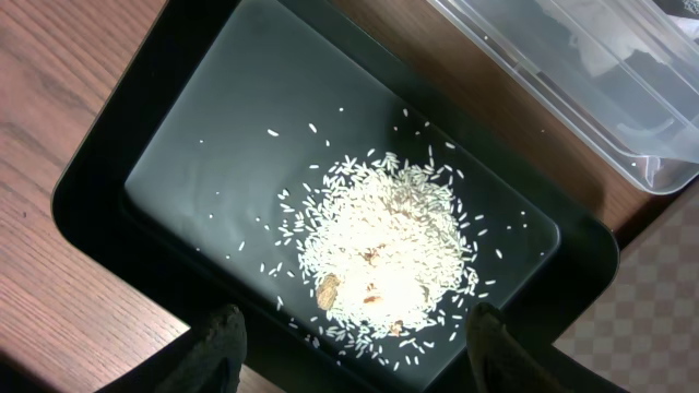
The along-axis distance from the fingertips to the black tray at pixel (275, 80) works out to 15.1 centimeters.
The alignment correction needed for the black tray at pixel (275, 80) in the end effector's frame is 4.5 centimeters to the left and 4.2 centimeters up.
